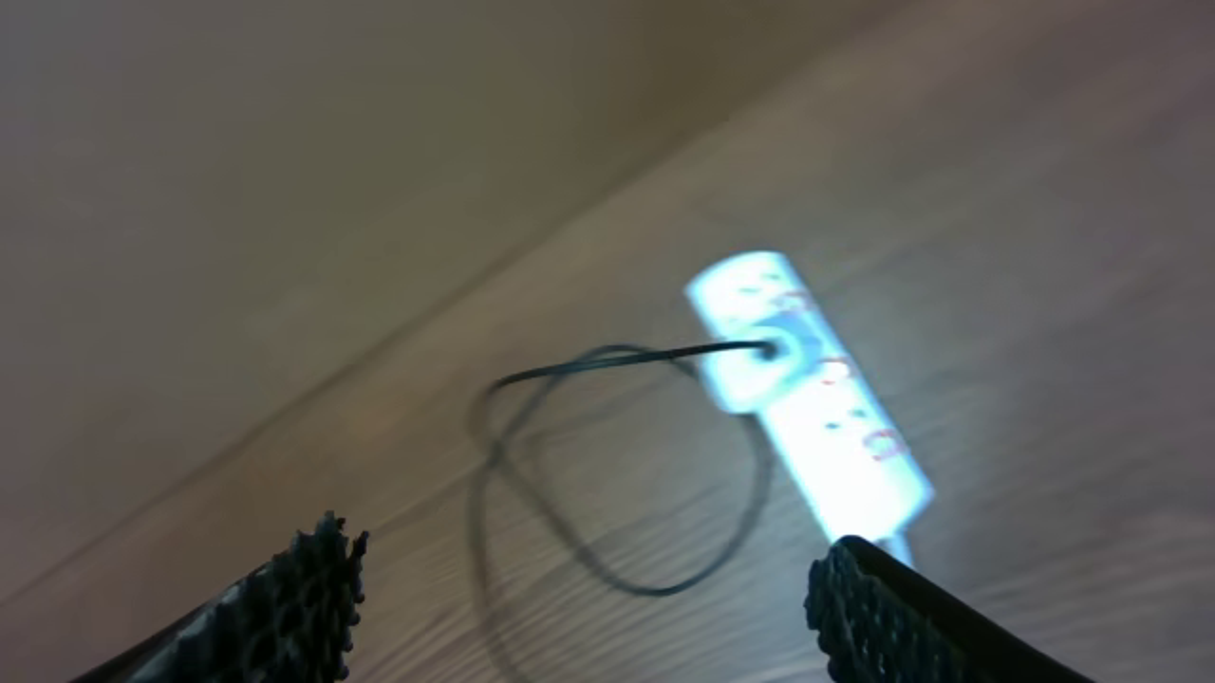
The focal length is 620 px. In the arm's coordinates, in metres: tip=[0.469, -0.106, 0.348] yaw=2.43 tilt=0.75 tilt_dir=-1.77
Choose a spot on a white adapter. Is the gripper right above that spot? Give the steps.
White adapter: pixel (803, 389)
Spot straight below the gripper: (819, 493)
Offset right in the picture ≈ -0.006 m
Offset up in the picture ≈ 0.068 m
Picture right, in the arm's axes = (cos(yaw), sin(yaw)) = (cos(2.43), sin(2.43)) = (-0.757, 0.653)
Picture up, in the arm's axes = (-sin(yaw), cos(yaw)) = (-0.653, -0.757)
Move = offset right × picture right + offset up × picture up = -0.006 × (-0.757, 0.653) + 0.068 × (-0.653, -0.757) = (-0.040, -0.055) m
Goal = tip + move = (0.469, -0.106) + (-0.040, -0.055) = (0.429, -0.161) m
Distance to move = √((-0.040)² + (-0.055)²) = 0.068 m
Lined up (within 0.02 m)? 0.068 ≥ 0.02, so no
